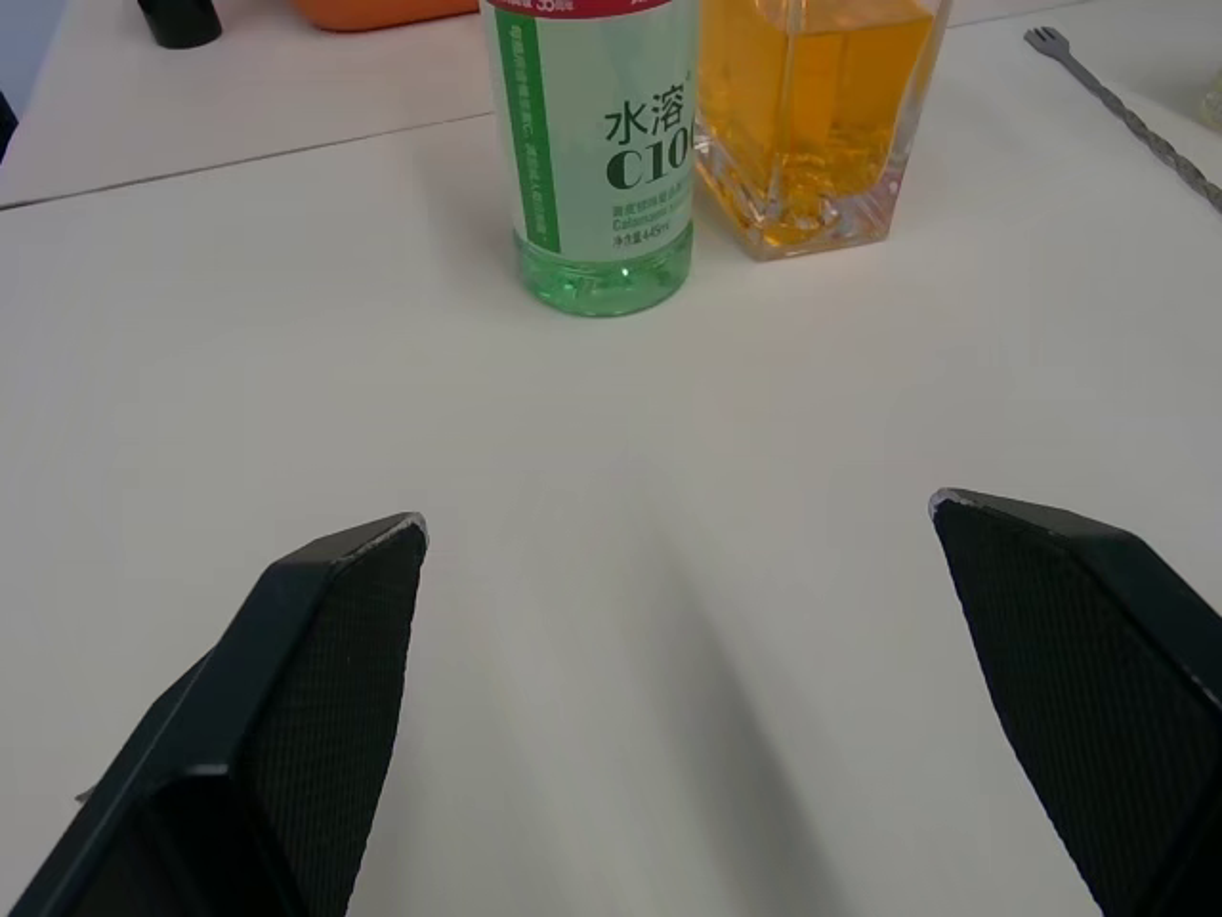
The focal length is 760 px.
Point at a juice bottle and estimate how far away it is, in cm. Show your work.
Location: (594, 153)
Endpoints: (510, 158), (692, 158)
Size in the image = 692 - 510 = 182 px
Physical size ≈ 5.3 cm
Depth = focal length × physical size / size in the image = 760 × 5.3 / 182 = 22.1 cm
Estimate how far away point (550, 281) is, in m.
0.24
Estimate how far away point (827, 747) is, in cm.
15.6
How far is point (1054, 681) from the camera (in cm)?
7.6
